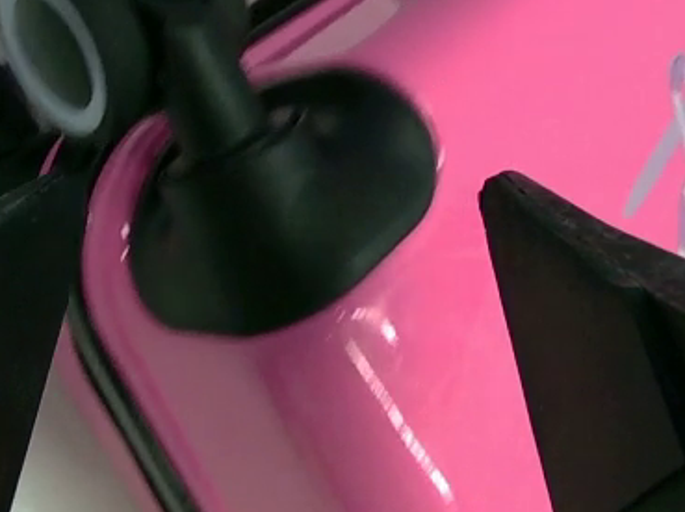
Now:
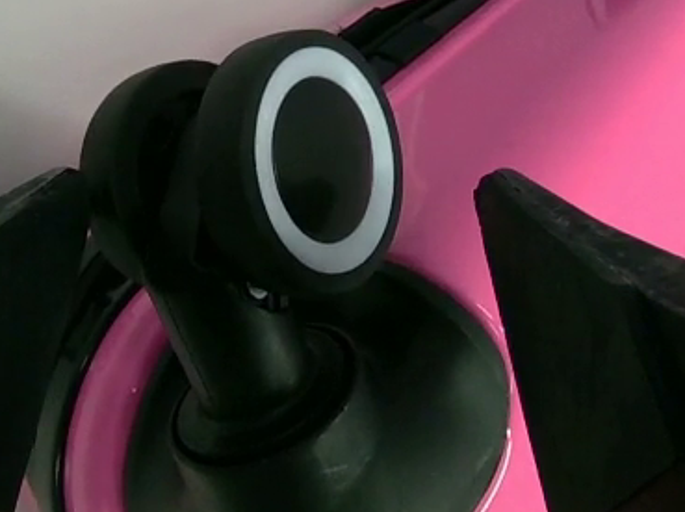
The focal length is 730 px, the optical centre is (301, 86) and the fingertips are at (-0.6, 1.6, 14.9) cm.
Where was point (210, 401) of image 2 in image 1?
[194, 154]
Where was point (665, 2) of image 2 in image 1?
out of view
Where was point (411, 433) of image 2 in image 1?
[349, 170]
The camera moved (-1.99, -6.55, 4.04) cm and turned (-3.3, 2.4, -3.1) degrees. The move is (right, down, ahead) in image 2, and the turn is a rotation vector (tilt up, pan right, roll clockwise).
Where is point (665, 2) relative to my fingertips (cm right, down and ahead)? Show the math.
Same point in image 1: out of view, so can't triangulate
Depth ≈ 29.3 cm
Right of the camera ≈ 14.8 cm
Down from the camera ≈ -3.4 cm
From the fingertips = (right, down, depth) − fingertips = (14.8, -3.4, 29.3) − (-0.6, 1.6, 14.9) = (15.4, -5.0, 14.4) cm
If I closed now, would that point be between the fingertips? no
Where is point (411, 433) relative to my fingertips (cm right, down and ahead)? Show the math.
Same point in image 1: (349, 170)
Lens distortion: small
Corrected for the turn = (349, 170) rotated by (3.3, -2.4, 3.1) degrees = (315, 129)
Disparity in y = 129 − 433 = -304 px
Pixels from centre = 129 − 86 = 43 px
Depth = (focal length × move down − pixels from centre × move ahead) ÷ disparity = (730 × (-6.55) − 43 × 4.04) ÷ (-304) = (-4781.5 − 173.72) ÷ (-304) = -4955.22 ÷ (-304) = 16.3 cm
Right of the camera ≈ 2.5 cm
Down from the camera ≈ 7.9 cm
From the fingertips = (right, down, depth) − fingertips = (2.5, 7.9, 16.3) − (-0.6, 1.6, 14.9) = (3.1, 6.3, 1.4) cm
If I closed now, would that point be between the fingertips? no
